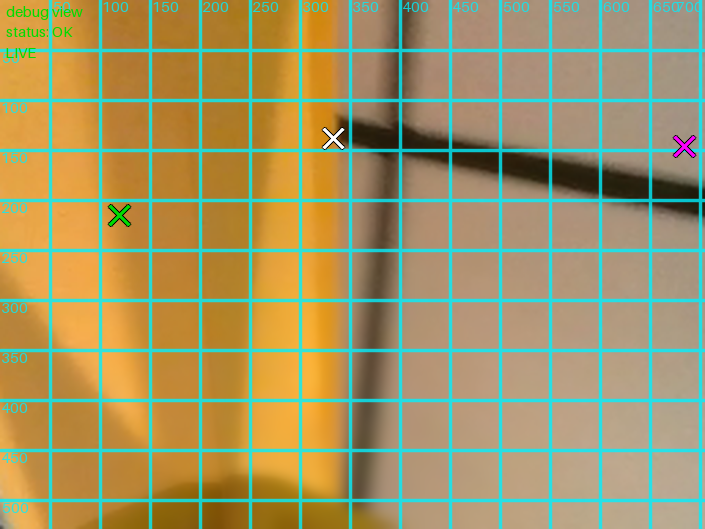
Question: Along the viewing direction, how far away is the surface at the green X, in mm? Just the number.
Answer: 121

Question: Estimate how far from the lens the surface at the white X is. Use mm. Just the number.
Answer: 153

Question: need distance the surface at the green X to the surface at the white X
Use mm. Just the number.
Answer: 42

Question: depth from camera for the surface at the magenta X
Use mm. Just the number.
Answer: 120

